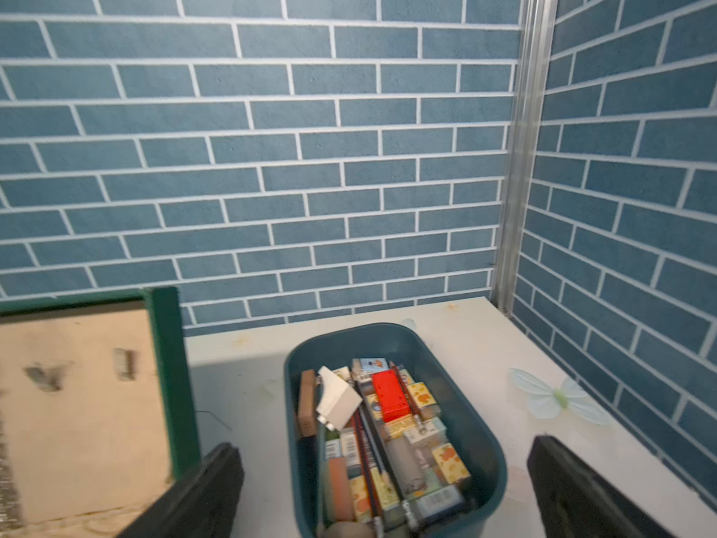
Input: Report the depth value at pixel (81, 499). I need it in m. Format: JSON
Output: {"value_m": 0.201}
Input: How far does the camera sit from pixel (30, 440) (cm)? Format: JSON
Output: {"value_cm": 19.9}
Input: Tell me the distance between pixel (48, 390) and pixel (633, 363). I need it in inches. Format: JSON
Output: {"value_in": 22.1}
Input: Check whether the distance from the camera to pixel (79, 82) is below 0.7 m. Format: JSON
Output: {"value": true}
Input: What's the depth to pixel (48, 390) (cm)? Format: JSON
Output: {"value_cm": 19.9}
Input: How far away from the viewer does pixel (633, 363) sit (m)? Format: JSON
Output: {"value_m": 0.352}
